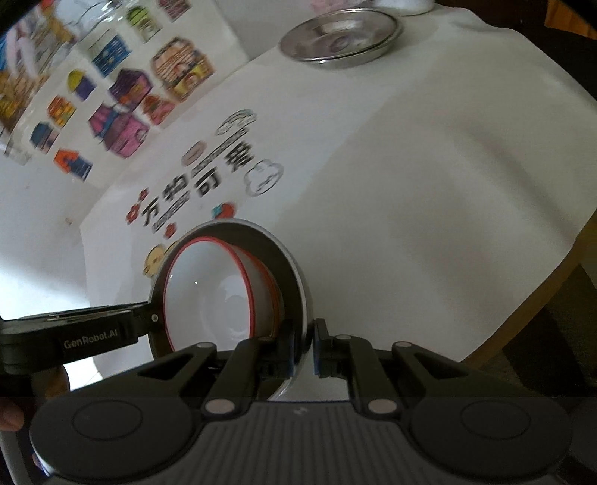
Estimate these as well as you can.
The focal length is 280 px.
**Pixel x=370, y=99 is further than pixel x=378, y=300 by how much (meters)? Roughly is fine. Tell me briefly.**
Compared with pixel x=378, y=300, pixel x=370, y=99 is farther from the lens by 0.06 m.

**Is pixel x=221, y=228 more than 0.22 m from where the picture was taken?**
No

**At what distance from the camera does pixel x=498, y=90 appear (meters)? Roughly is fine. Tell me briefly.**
Along the camera's viewing axis, pixel x=498, y=90 is 0.20 m out.

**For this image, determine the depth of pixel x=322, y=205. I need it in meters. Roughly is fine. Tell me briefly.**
Pixel x=322, y=205 is at a depth of 0.24 m.

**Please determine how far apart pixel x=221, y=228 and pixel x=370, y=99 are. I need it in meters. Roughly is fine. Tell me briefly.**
The real-world distance between pixel x=221, y=228 and pixel x=370, y=99 is approximately 0.22 m.

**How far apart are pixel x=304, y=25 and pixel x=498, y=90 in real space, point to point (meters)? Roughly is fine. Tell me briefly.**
The 3D distance between pixel x=304, y=25 and pixel x=498, y=90 comes to 0.29 m.

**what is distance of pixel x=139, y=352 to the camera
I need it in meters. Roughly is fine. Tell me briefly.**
Pixel x=139, y=352 sits 0.27 m from the camera.

